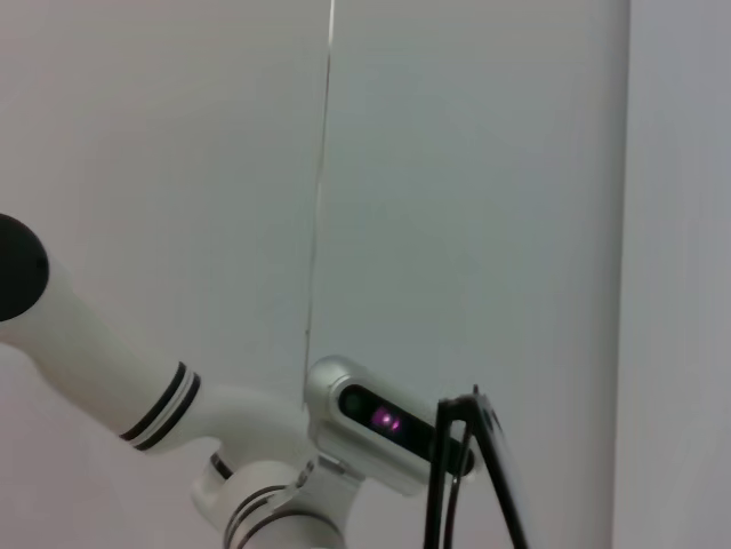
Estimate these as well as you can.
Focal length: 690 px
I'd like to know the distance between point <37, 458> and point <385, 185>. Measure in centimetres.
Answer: 47.0 centimetres
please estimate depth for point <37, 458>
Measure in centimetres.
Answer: 71.9 centimetres
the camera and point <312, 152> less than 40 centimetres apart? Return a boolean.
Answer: false
